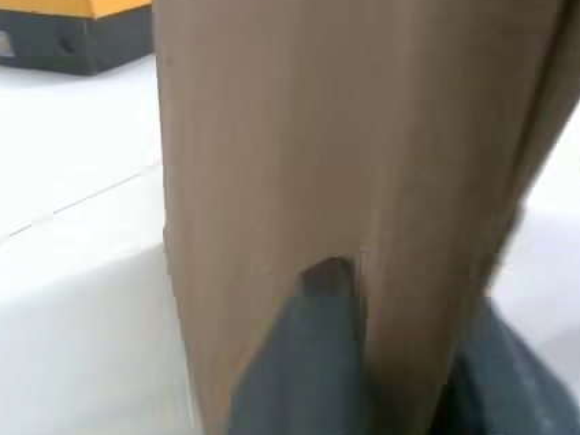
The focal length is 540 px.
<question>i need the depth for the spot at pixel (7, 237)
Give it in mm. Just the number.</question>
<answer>311</answer>
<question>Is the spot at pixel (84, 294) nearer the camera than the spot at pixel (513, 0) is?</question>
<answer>No.</answer>
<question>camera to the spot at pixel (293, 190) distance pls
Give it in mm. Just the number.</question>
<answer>96</answer>
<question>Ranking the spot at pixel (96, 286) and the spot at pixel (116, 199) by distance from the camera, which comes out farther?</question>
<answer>spot at pixel (116, 199)</answer>
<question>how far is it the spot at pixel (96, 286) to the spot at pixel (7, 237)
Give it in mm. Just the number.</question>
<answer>82</answer>
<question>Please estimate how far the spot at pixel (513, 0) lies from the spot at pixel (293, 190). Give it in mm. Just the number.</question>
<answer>51</answer>
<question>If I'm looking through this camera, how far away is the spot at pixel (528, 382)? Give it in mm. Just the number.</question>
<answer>62</answer>
